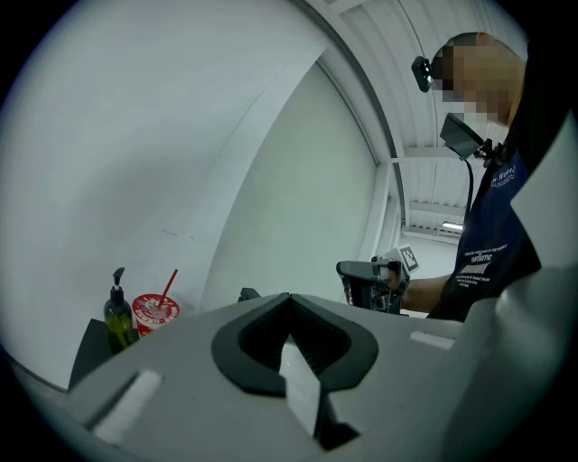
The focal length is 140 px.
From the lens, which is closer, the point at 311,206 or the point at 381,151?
the point at 311,206

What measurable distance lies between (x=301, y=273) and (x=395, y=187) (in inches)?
95.37

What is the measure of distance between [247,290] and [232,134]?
43.1 cm

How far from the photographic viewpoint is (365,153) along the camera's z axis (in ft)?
4.329

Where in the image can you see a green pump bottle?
(116, 316)

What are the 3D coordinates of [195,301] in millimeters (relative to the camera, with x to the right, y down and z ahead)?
(-270, 217, 321)

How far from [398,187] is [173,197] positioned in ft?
10.039

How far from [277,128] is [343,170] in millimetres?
661

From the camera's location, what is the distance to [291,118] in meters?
0.601

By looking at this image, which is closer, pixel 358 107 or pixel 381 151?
pixel 358 107

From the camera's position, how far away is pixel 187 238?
0.299 metres

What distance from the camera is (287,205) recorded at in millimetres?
671

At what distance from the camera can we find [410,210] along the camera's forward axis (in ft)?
8.442

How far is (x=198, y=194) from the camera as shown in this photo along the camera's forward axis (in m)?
0.302

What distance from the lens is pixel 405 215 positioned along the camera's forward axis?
2839mm

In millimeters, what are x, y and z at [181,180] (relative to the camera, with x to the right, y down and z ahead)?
(-260, -114, 269)

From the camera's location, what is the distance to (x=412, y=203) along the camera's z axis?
2.528 meters

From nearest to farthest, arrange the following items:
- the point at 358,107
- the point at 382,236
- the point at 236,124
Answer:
the point at 236,124, the point at 358,107, the point at 382,236
